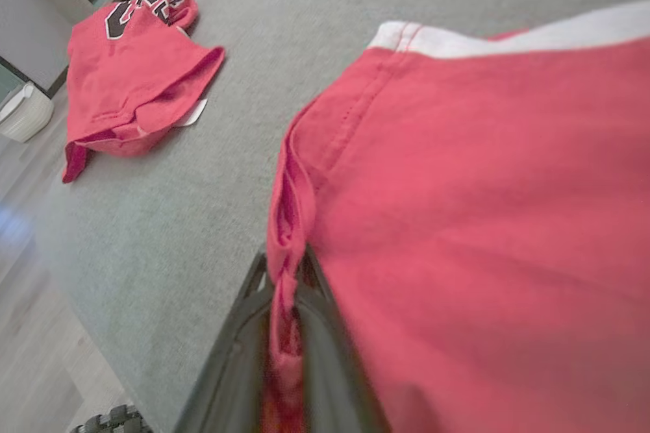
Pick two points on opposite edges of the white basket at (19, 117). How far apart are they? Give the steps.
Real size ≈ 30.5 cm
Opposite edges: (3, 135), (42, 93)
Size in the image = √((42 − 3)² + (135 − 93)²) = 57 px
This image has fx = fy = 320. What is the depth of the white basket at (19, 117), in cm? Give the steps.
Depth = focal length × real size / size in the image = 320 × 30.5 / 57 = 171.2 cm
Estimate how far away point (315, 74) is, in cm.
20.9
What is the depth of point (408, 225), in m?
0.12
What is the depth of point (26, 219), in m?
1.37
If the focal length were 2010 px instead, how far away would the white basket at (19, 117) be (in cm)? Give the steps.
Depth = focal length × real size / size in the image = 2010 × 30.5 / 57 = 1075.5 cm
